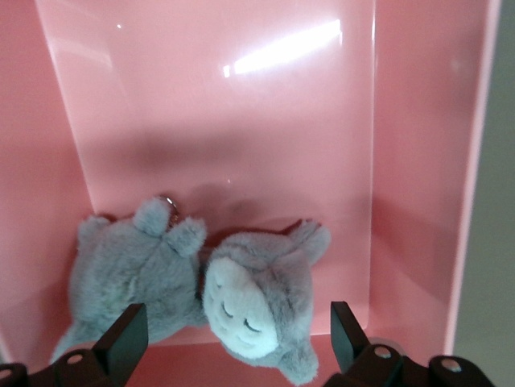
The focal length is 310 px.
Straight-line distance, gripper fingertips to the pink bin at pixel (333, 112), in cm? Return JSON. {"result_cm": 14.5}
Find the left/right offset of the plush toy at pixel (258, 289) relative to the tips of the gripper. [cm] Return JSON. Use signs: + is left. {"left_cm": -1.1}
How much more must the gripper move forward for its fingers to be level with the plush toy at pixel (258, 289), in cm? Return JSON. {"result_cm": 3.2}
